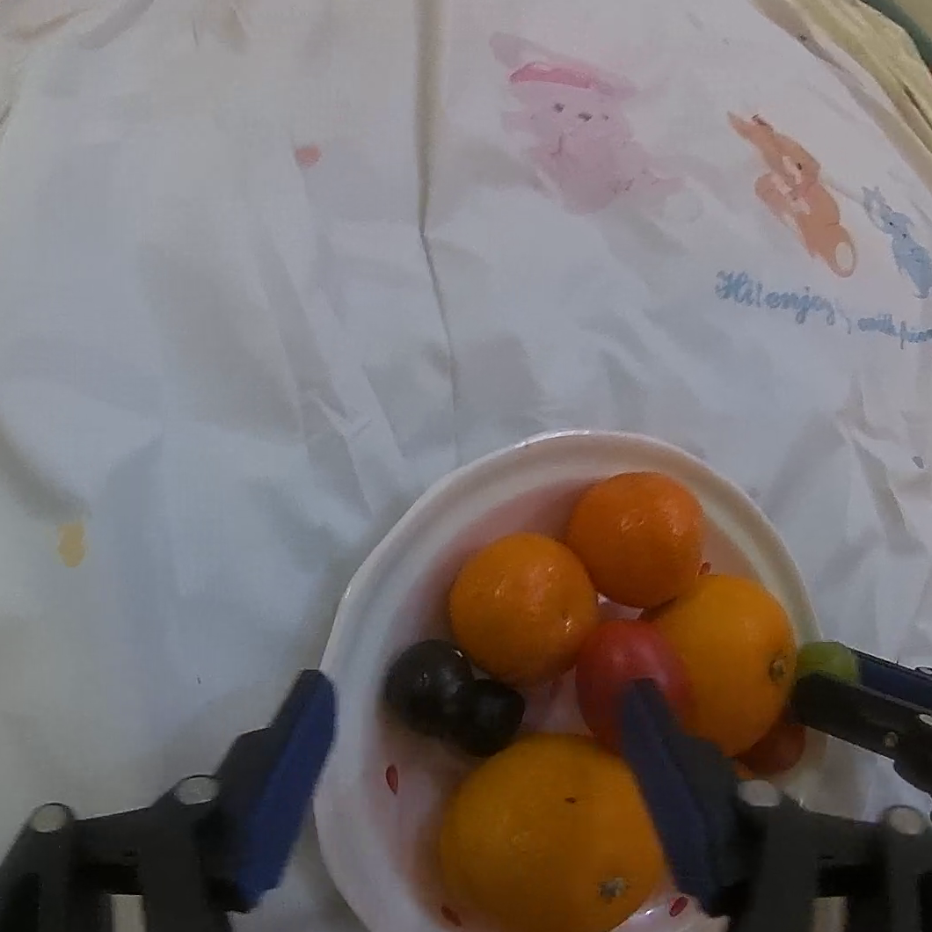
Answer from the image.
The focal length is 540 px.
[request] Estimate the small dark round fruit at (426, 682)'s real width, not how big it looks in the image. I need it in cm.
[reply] 2.1 centimeters
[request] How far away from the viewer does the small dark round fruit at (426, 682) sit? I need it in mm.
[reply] 140 millimeters
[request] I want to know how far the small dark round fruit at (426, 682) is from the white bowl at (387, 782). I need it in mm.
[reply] 34 millimeters
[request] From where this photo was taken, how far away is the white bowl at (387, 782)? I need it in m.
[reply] 0.143 meters
